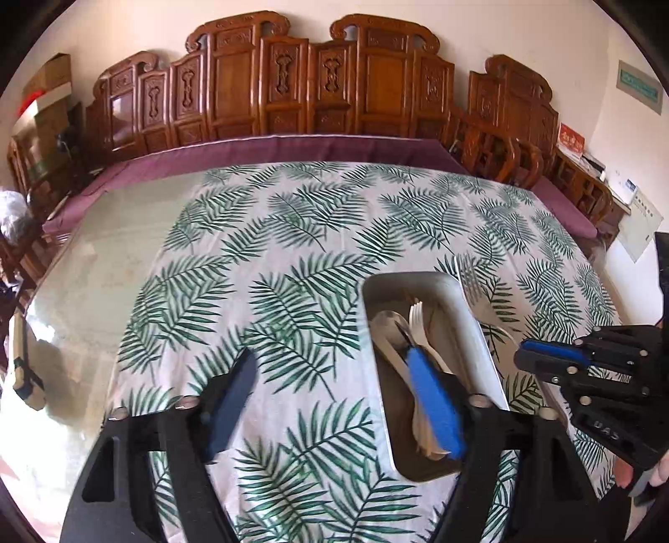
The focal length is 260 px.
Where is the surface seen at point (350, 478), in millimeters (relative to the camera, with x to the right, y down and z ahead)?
(15, 178, 186)

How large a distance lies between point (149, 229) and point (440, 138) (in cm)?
126.8

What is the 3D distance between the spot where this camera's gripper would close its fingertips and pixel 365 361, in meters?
0.140

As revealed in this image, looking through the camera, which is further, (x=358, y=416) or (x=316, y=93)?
(x=316, y=93)

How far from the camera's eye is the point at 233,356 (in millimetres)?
260

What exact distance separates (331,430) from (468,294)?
0.835 feet

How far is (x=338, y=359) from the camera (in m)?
0.266

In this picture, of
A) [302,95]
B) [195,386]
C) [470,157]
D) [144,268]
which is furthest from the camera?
[302,95]

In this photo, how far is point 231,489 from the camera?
0.168 m

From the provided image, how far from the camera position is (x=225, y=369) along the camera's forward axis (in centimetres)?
25.0

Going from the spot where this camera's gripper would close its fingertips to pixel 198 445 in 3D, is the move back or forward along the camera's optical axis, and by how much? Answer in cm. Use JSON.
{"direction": "back", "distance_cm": 6.9}

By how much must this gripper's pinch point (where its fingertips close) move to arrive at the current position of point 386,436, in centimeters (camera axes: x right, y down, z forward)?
(4.0, 8.1, 3.7)

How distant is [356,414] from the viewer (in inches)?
9.00

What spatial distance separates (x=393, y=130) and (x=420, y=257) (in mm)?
974

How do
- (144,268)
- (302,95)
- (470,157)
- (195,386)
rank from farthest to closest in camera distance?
(302,95) > (470,157) > (144,268) > (195,386)

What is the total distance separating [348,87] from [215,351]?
1185mm

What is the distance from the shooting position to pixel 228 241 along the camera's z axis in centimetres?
37.6

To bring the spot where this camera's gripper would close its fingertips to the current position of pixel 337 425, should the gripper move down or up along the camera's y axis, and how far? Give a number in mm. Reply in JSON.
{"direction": "down", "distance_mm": 100}

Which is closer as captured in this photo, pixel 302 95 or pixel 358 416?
pixel 358 416

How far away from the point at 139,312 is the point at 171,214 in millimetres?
235

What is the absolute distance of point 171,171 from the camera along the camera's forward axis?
0.792m

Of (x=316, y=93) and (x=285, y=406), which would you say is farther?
(x=316, y=93)

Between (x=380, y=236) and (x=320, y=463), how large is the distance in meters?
0.324

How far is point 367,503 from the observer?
17.0cm

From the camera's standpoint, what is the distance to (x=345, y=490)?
17.8 centimetres

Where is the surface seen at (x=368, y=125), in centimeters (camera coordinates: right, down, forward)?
(15.8, -74.4, 102.9)

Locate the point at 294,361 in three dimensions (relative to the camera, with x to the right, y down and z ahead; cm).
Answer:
(-4.1, 8.2, 26.2)
